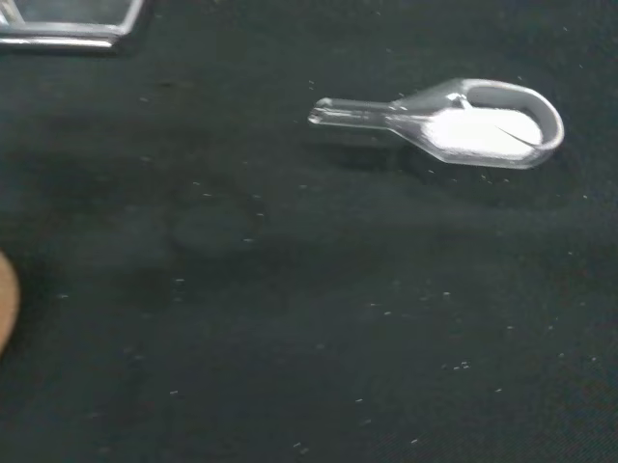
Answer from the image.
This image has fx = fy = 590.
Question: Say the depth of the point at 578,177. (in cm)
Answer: 26.3 centimeters.

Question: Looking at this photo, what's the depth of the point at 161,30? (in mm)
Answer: 315 millimeters.

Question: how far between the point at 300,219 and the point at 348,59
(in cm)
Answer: 10.0 centimeters.

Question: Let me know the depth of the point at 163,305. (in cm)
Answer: 22.8 centimeters.

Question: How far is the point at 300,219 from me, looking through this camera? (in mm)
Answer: 246 millimeters.

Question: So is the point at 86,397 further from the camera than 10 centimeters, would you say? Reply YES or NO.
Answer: YES.

